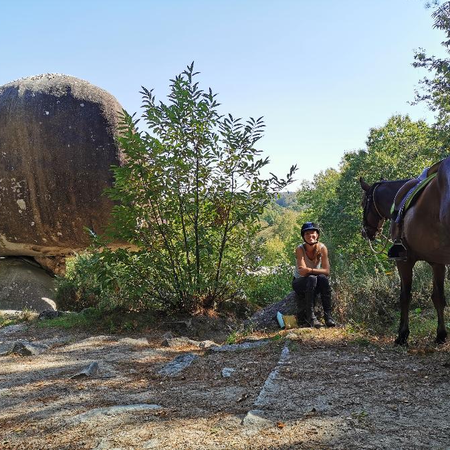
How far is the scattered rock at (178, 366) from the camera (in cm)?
433.2
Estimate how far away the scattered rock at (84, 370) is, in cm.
421.1
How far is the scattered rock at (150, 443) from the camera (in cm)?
232.2
